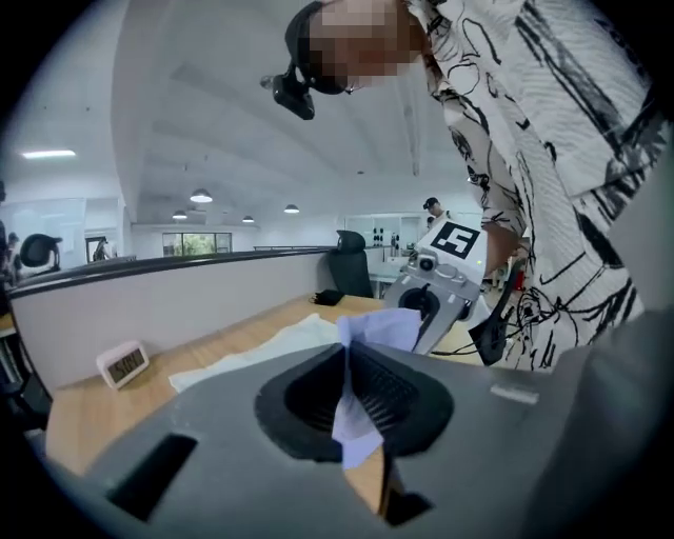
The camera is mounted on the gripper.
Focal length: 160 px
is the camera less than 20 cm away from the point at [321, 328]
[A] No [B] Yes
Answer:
A
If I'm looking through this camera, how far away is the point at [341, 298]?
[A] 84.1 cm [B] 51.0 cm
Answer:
A
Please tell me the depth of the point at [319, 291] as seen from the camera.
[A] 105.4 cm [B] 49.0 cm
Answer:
A
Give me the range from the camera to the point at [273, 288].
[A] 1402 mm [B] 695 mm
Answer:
B
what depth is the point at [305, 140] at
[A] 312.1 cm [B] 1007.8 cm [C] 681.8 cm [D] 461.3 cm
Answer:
A
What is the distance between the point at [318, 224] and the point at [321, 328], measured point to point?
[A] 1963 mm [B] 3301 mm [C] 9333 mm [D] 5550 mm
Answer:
D
